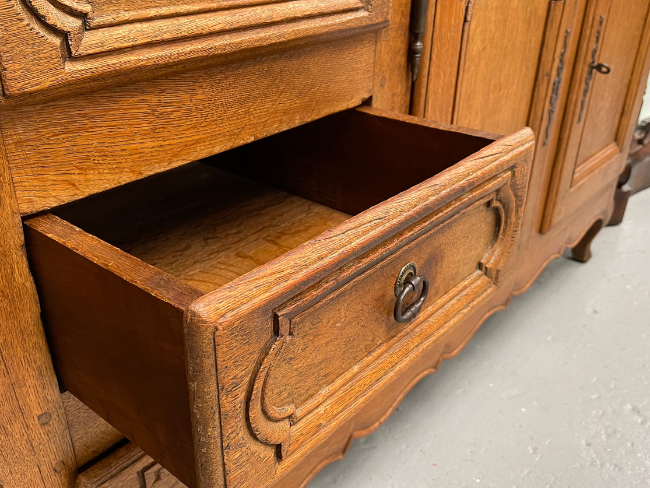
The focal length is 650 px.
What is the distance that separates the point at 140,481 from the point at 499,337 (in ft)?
3.68

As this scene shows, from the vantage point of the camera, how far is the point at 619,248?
2.08m

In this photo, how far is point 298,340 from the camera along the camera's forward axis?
1.69ft

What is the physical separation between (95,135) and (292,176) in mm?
433

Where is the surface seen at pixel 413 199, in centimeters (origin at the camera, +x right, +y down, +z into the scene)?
(8, -4, 58)

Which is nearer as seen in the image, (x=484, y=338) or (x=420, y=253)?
(x=420, y=253)

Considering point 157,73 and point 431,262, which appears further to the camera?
point 431,262

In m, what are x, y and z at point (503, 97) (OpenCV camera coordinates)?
(0.32, -0.27, 1.19)

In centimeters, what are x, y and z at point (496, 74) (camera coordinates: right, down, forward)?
(30, -29, 113)

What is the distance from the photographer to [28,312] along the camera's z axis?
22.4 inches

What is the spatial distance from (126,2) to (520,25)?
822 mm

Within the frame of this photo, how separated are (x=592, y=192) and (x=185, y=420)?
1513 mm

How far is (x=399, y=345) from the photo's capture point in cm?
68

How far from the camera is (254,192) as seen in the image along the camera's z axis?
3.18 feet

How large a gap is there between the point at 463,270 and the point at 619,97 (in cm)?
115

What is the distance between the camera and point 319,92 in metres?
0.77

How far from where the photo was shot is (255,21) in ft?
2.00

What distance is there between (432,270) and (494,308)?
2.92ft

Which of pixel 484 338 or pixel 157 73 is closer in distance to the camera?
pixel 157 73

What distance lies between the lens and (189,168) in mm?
1043

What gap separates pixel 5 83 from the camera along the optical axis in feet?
1.53

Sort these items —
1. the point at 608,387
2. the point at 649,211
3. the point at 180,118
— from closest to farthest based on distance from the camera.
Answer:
the point at 180,118
the point at 608,387
the point at 649,211

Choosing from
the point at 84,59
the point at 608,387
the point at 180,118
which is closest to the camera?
the point at 84,59
